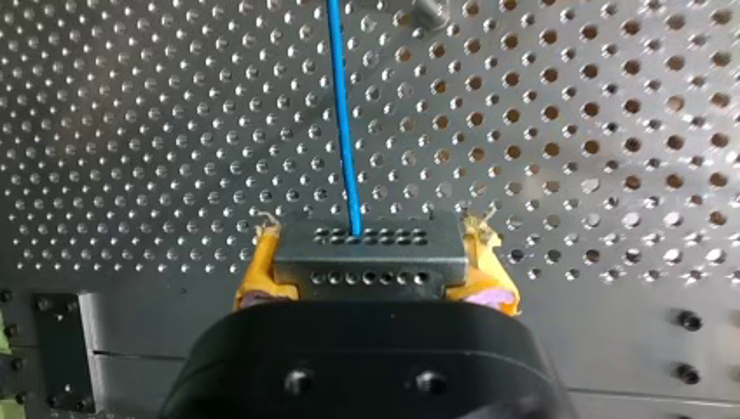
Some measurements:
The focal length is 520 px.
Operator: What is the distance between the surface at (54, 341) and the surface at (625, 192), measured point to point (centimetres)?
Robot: 43.1
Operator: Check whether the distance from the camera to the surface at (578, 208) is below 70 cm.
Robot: Yes.
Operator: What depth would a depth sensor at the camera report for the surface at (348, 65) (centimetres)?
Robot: 31.7
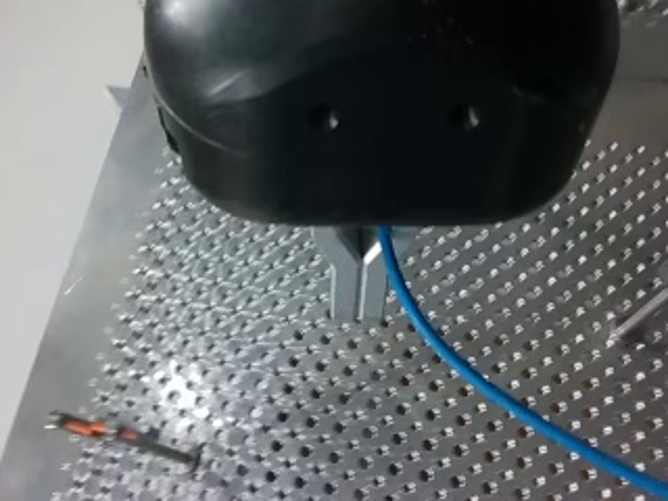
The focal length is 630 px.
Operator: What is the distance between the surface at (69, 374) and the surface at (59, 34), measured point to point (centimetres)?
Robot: 33.9
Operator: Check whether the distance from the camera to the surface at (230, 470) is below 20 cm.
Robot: No.
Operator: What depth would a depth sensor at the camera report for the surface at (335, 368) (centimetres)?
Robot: 44.7
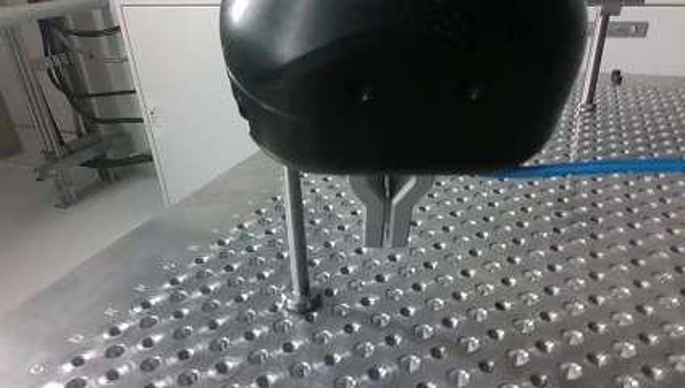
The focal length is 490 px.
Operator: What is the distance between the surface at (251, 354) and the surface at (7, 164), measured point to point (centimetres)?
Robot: 264.4
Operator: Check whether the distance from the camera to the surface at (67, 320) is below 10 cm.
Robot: No.
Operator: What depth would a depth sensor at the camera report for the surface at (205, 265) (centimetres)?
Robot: 27.2
